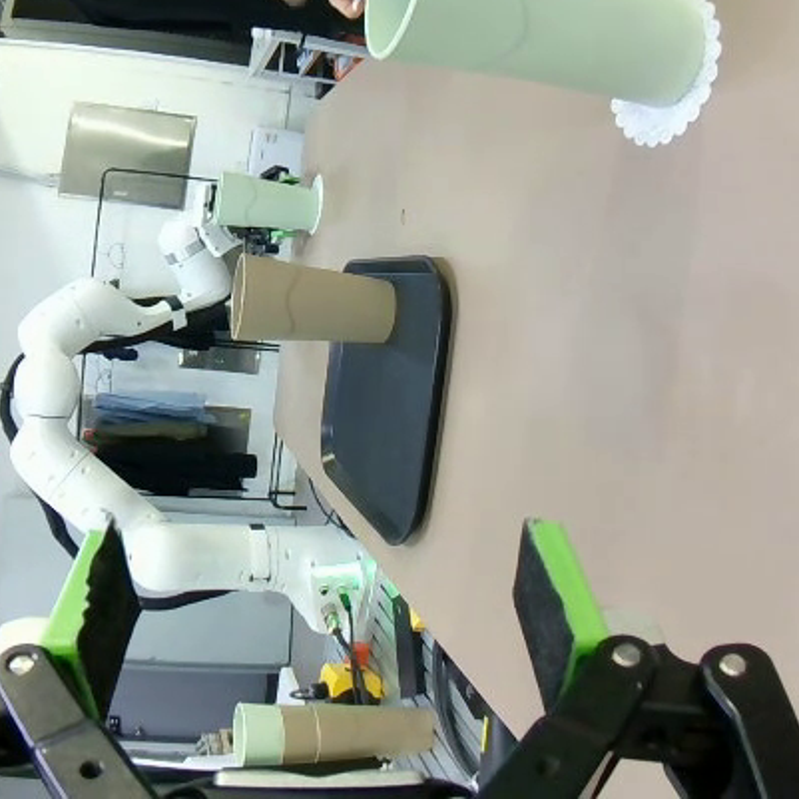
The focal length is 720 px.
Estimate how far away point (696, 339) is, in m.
0.31
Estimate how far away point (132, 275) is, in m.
4.42
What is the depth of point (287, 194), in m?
1.10
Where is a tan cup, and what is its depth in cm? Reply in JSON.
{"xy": [285, 301], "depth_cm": 68.9}
